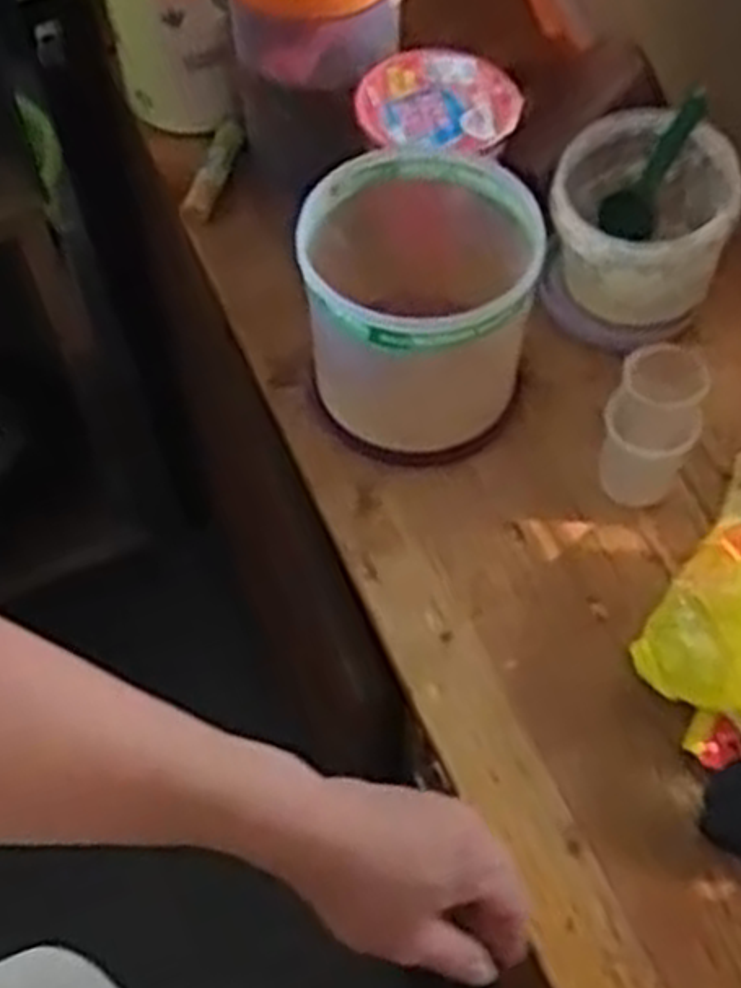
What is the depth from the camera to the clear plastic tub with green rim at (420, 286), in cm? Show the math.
Edge pixels: (420, 150), (420, 460)
Real span across the line of sight ≈ 19.6 cm
Apparent span = 460 - 150 = 310 px
Focal length ≈ 1260 px
Distance from the camera = focal length × real span / apparent span = 1260 × 19.6 / 310 = 79.7 cm
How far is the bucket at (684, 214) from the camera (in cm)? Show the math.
Edge pixels: (630, 108), (630, 352)
Real span across the line of sight ≈ 16.2 cm
Apparent span = 352 - 108 = 244 px
Distance from the camera = focal length × real span / apparent span = 1260 × 16.2 / 244 = 83.7 cm
